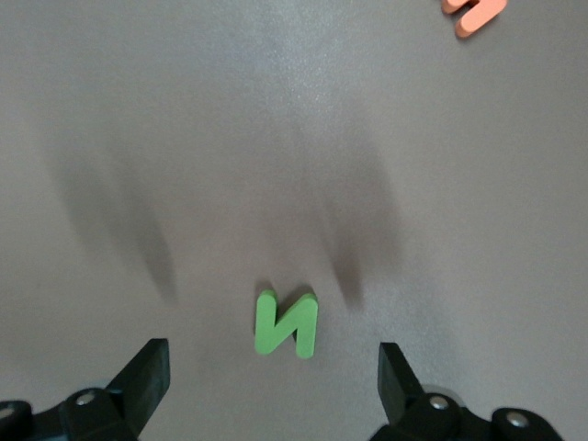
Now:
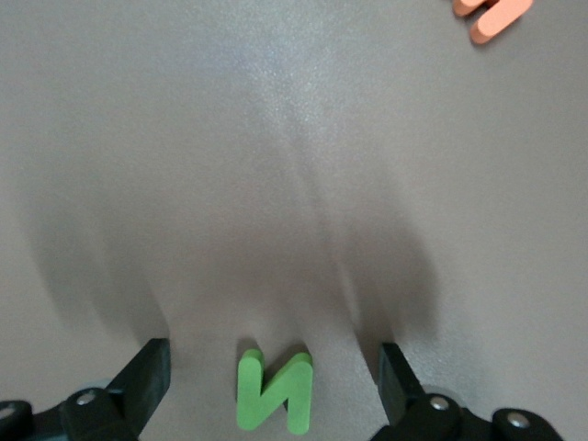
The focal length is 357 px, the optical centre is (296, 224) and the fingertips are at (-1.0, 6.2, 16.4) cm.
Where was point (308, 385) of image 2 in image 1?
[314, 319]
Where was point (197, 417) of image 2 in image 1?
[222, 345]
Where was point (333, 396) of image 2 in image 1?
[333, 329]
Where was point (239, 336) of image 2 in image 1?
[255, 278]
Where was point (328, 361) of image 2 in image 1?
[330, 301]
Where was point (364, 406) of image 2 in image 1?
[358, 338]
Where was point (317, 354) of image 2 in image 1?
[321, 294]
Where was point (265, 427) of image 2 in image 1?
[278, 354]
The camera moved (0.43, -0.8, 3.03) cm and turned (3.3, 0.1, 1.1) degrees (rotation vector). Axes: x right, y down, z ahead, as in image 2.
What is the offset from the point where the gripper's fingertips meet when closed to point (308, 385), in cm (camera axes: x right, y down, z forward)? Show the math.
In image 1: (314, 319)
Lens distortion: small
With the camera's turn undone = (314, 319) rotated by (-3.3, -0.1, -1.1) degrees = (316, 341)
Parallax in y = 341 - 385 = -44 px
Pixels from centre = 341 - 224 = 117 px
Depth = (focal length * move down - pixels from centre * move ahead) / parallax = (357 * (-0.8) - 117 * 3.03) / (-44) = (-285.6 - 354.51) / (-44) = -640.11 / (-44) = 14.5 cm
Right of the camera = (x - centre x) * depth / focal length = (308 - 296) * 14.5 / 357 = 0.5 cm
Down from the camera = (y - centre y) * depth / focal length = (385 - 224) * 14.5 / 357 = 6.5 cm
From the fingertips = (right, down, depth) - fingertips = (0.5, 6.5, 14.5) - (-1.0, 6.2, 16.4) = (1.5, 0.3, -1.9) cm
Between the fingers? yes
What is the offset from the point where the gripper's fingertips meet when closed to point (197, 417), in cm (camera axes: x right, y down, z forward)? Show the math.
In image 1: (222, 345)
Lens distortion: small
With the camera's turn undone = (222, 345) rotated by (-3.3, -0.1, -1.1) degrees = (222, 370)
Parallax in y = 370 - 417 = -47 px
Pixels from centre = 370 - 224 = 146 px
Depth = (focal length * move down - pixels from centre * move ahead) / parallax = (357 * (-0.8) - 146 * 3.03) / (-47) = (-285.6 - 442.38) / (-47) = -727.98 / (-47) = 15.5 cm
Right of the camera = (x - centre x) * depth / focal length = (197 - 296) * 15.5 / 357 = -4.3 cm
Down from the camera = (y - centre y) * depth / focal length = (417 - 224) * 15.5 / 357 = 8.4 cm
From the fingertips = (right, down, depth) - fingertips = (-4.3, 8.4, 15.5) - (-1.0, 6.2, 16.4) = (-3.3, 2.2, -0.9) cm
Between the fingers? no
